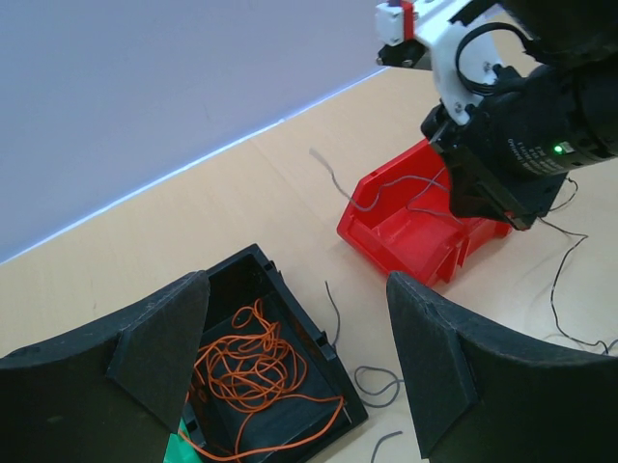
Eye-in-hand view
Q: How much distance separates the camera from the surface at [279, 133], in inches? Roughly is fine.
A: 23 inches
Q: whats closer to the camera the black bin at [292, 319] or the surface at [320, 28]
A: the black bin at [292, 319]
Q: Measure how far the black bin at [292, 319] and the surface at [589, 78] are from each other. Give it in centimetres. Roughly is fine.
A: 27 centimetres
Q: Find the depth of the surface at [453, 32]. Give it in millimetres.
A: 211 millimetres
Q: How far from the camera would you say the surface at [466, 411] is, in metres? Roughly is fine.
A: 0.07 metres
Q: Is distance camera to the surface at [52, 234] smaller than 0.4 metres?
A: no
